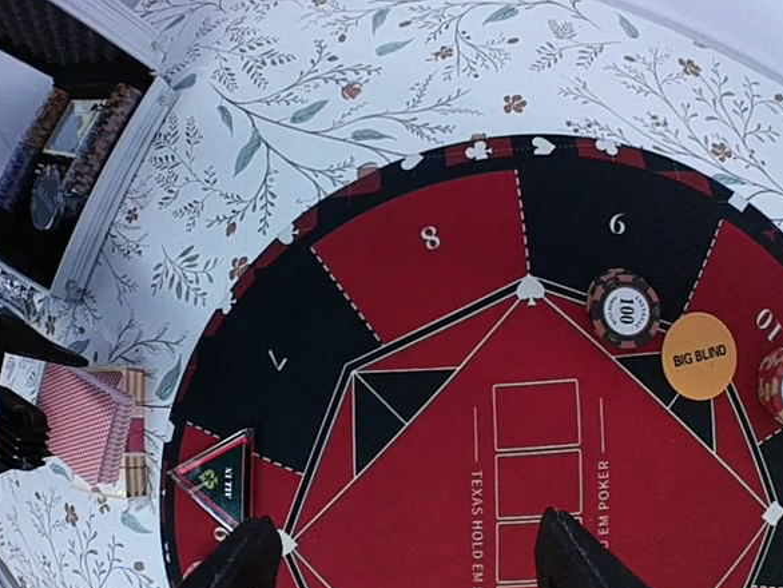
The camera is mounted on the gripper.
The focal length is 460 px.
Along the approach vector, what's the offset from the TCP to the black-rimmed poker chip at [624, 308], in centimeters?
About 13.7 cm.

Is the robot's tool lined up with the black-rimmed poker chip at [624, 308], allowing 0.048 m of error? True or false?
false

